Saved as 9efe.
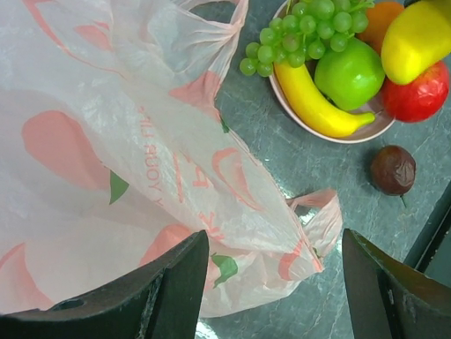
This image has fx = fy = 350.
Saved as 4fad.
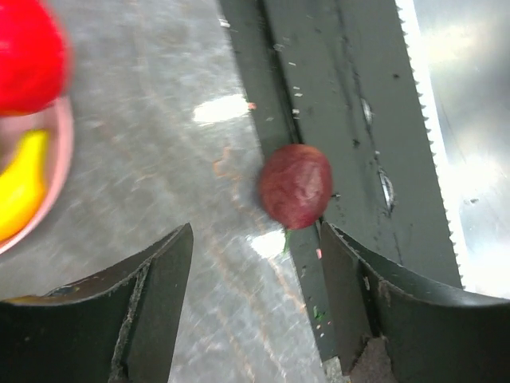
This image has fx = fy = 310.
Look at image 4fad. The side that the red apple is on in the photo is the left.
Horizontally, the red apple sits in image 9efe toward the right.
